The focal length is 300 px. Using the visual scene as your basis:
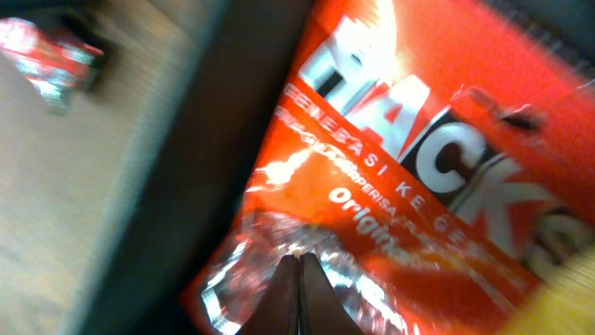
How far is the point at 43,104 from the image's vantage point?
0.175 m

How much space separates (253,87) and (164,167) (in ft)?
0.213

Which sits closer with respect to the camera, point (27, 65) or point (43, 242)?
point (27, 65)

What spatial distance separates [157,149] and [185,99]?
0.104 feet

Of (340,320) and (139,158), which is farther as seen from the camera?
(139,158)

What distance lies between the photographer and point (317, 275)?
0.078 metres

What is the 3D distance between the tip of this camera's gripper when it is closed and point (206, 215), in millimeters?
72

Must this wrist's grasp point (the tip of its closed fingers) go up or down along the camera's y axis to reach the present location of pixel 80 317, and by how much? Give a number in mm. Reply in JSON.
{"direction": "down", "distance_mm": 68}

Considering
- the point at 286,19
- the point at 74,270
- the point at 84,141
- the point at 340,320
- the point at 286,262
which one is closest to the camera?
the point at 340,320

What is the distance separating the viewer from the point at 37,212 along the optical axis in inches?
7.71

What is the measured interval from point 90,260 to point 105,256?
1.4cm

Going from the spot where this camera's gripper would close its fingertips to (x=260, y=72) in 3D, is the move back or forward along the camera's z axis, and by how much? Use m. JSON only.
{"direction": "forward", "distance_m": 0.035}

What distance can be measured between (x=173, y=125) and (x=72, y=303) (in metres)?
0.155

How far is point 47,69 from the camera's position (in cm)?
14.5

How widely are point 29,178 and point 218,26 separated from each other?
16.5 cm

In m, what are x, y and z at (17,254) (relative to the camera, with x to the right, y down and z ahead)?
(-0.197, 0.063, 0.212)

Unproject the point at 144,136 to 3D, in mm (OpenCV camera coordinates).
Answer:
(-78, -15, 156)

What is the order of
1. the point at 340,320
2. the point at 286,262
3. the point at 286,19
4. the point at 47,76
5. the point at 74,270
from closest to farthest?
the point at 340,320 → the point at 286,262 → the point at 286,19 → the point at 47,76 → the point at 74,270

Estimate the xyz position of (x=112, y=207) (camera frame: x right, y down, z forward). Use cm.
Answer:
(-10.5, 2.4, 17.3)

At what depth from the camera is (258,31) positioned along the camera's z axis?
127 millimetres

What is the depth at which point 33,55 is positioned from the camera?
0.145 meters

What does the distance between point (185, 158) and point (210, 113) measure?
0.091ft

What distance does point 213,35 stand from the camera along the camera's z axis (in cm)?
13.4

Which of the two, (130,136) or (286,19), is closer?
(286,19)

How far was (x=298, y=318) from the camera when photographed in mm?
63

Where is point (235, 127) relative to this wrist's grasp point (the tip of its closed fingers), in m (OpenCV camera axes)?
(-0.027, -0.053, 0.044)

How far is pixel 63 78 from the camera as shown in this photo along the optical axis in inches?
5.71
